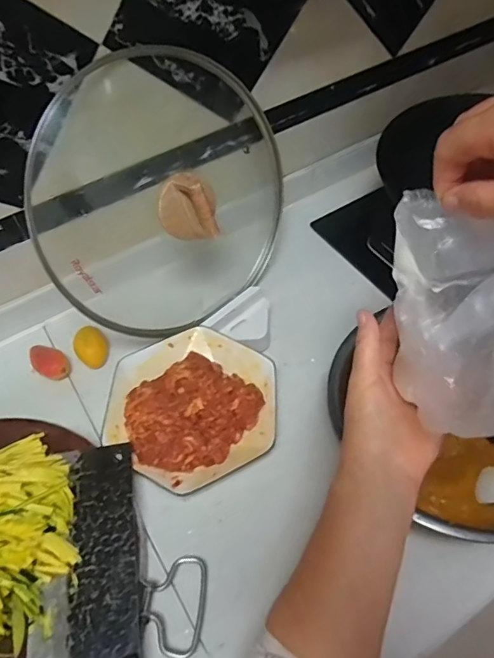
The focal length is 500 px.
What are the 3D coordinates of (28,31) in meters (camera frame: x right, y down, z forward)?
(-0.202, -0.275, 0.460)

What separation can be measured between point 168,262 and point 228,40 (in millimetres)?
297

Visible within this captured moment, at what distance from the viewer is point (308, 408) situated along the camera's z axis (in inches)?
23.64

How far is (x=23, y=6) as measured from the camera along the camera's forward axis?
44.4 centimetres

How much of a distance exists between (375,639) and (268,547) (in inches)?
8.96

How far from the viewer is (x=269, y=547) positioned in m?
0.52

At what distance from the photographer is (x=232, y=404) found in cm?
56.8

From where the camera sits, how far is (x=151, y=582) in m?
0.49

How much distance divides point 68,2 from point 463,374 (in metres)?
0.47

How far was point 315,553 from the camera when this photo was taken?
323 millimetres

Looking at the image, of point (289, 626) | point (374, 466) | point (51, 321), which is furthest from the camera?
point (51, 321)

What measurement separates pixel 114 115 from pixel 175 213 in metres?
0.18

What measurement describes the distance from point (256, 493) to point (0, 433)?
0.977ft

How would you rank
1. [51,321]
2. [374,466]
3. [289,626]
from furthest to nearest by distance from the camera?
[51,321]
[374,466]
[289,626]

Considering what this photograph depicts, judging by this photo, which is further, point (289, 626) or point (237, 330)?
point (237, 330)

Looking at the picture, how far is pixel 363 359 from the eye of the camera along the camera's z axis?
379 mm

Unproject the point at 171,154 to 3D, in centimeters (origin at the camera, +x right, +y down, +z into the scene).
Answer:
(-9.5, -22.0, 62.9)

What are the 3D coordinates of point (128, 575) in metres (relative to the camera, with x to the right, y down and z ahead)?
(-0.110, 0.229, 0.463)

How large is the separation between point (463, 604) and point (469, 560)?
0.129ft

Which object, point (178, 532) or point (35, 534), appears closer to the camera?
point (35, 534)

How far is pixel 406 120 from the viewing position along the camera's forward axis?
2.154 ft

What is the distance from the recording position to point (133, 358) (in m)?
0.63

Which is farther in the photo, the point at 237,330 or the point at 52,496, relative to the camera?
the point at 237,330
